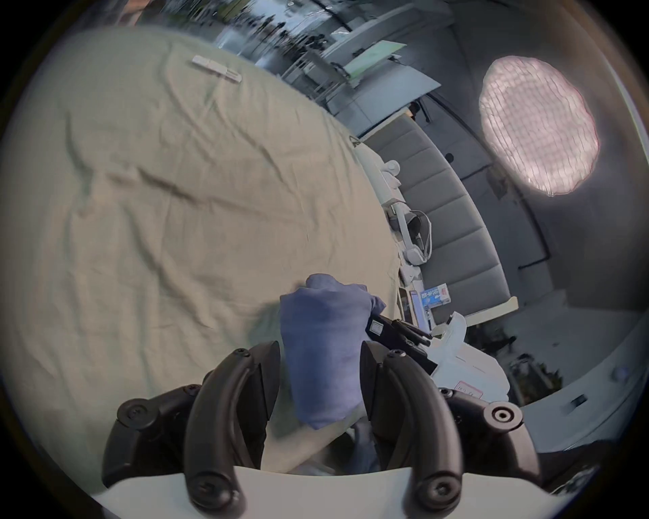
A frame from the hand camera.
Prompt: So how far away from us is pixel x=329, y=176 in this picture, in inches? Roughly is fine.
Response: 18 inches

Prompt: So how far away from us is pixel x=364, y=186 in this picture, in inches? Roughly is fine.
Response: 25 inches

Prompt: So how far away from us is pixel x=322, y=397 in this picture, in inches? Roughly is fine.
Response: 5 inches

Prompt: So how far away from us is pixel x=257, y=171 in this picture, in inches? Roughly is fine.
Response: 10 inches

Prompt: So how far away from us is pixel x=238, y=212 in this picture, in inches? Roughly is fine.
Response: 8 inches

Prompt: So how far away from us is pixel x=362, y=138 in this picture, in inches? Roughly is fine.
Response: 42 inches

